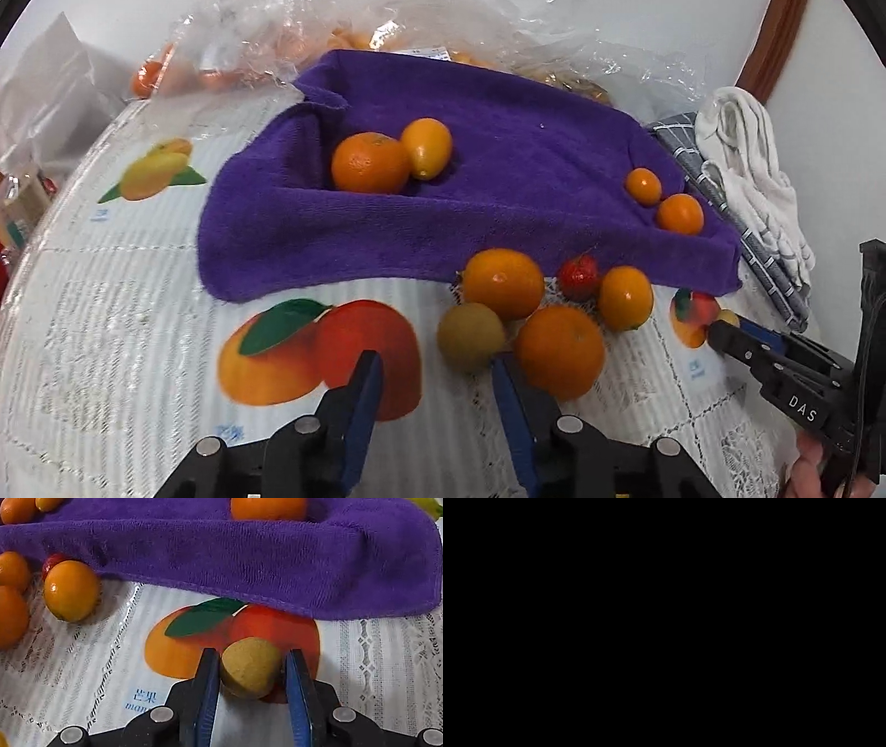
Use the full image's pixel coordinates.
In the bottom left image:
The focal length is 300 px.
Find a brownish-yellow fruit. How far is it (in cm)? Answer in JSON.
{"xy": [250, 667], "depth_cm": 10.6}
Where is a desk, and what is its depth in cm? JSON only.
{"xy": [417, 689], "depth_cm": 11.3}
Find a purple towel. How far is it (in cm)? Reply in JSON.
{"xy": [174, 524], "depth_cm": 13.9}
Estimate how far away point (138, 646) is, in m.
0.139
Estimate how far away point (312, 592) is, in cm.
13.7
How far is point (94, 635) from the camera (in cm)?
14.4
